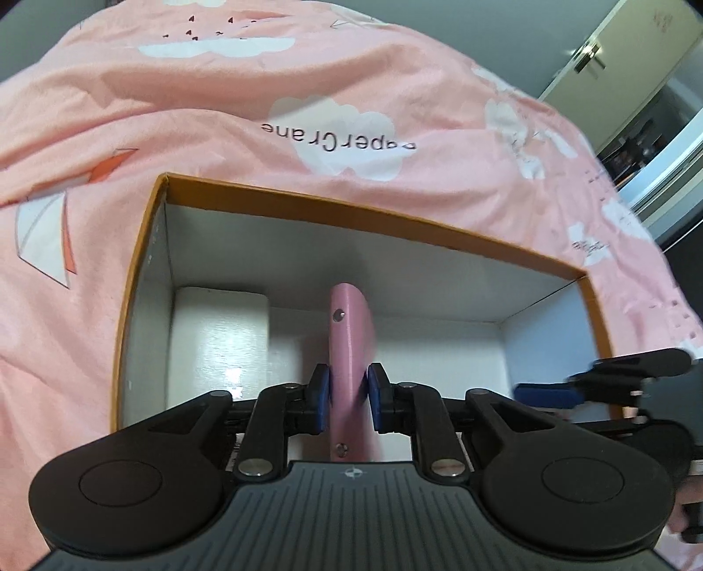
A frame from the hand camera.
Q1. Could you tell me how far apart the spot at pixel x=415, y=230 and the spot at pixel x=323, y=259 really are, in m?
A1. around 0.050 meters

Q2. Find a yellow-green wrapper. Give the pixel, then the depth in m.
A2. not in this picture

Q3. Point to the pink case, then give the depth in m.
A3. x=349, y=351, 0.140 meters

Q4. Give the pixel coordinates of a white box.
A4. x=219, y=342

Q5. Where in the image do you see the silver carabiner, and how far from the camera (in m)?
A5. not visible

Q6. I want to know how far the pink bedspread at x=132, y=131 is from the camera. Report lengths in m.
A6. around 0.192 meters

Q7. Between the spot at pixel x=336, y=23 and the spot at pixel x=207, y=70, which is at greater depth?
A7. the spot at pixel x=336, y=23

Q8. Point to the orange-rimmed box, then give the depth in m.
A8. x=352, y=211, 0.138 meters

